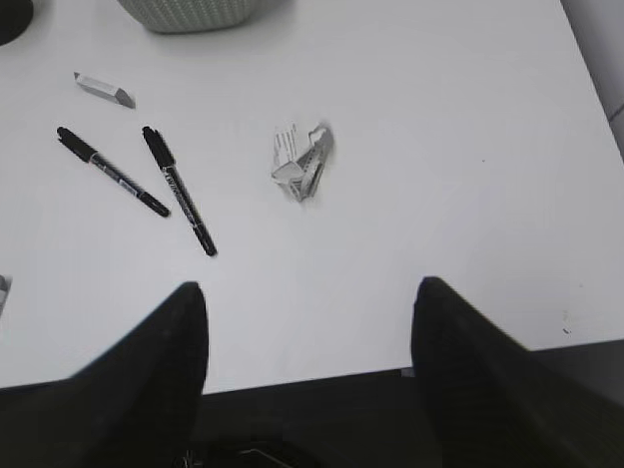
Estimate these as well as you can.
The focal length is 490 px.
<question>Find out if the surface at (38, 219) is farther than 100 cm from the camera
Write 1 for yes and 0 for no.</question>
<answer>0</answer>
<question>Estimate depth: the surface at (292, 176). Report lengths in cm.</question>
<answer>Looks like 38.9 cm.</answer>
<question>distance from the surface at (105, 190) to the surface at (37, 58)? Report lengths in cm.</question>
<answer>17.1 cm</answer>
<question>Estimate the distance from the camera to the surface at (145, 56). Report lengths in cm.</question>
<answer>Looks like 47.8 cm.</answer>
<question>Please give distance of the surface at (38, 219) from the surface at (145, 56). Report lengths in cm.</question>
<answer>They're about 18.3 cm apart.</answer>
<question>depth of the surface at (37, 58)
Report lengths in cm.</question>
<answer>Approximately 48.7 cm.</answer>
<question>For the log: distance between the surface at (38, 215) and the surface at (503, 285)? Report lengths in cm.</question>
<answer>That's roughly 39.4 cm.</answer>
